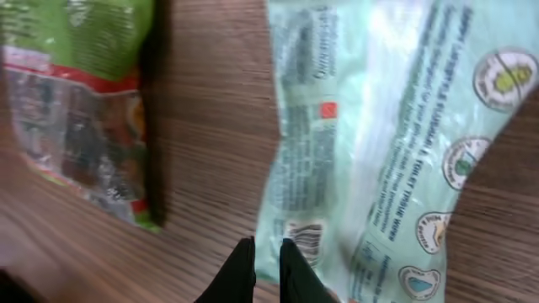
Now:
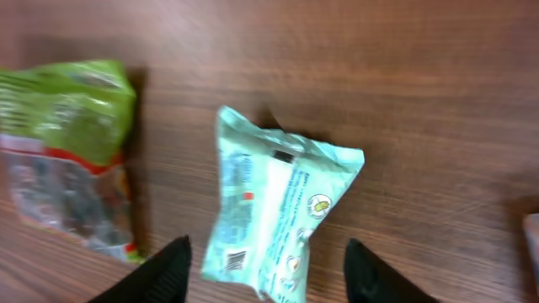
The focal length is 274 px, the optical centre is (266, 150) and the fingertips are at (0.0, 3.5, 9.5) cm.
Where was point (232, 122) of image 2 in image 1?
out of view
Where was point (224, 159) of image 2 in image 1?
[280, 31]
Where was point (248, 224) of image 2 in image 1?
[326, 172]
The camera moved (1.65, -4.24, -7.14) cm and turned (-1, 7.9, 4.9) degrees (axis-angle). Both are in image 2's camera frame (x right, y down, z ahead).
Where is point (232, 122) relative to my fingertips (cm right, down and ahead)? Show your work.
Match in image 1: out of view, so can't triangulate
Estimated depth ≈ 16.0 cm
Right of the camera = (x - centre x) · depth / focal length = (232 - 266) · 16.0 / 274 = -2.0 cm
Down from the camera = (y - centre y) · depth / focal length = (122 - 150) · 16.0 / 274 = -1.6 cm
Offset = (right, down, depth) - fingertips = (-2.0, -1.6, 16.0) - (0.0, 3.5, 9.5) = (-2.0, -5.1, 6.5) cm
Between the fingers? no
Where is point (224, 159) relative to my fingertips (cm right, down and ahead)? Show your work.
Match in image 1: (280, 31)
Lens distortion: small
Corrected for the turn = (280, 31) rotated by (1, -7.9, -4.9) degrees = (232, 26)
Disparity in y = 26 - 159 = -133 px
Pixels from centre = 26 - 150 = -124 px
Depth = (focal length · move down - pixels from centre · move ahead) / disparity = (274 · (-4.24) - (-124) · (-7.14)) / (-133) = (-1161.76 - 885.36) / (-133) = -2047.12 / (-133) = 15.4 cm
Right of the camera = (x - centre x) · depth / focal length = (224 - 266) · 15.4 / 274 = -2.4 cm
Down from the camera = (y - centre y) · depth / focal length = (159 - 150) · 15.4 / 274 = 0.5 cm
Offset = (right, down, depth) - fingertips = (-2.4, 0.5, 15.4) - (0.0, 3.5, 9.5) = (-2.4, -3.0, 5.9) cm
Between the fingers? no
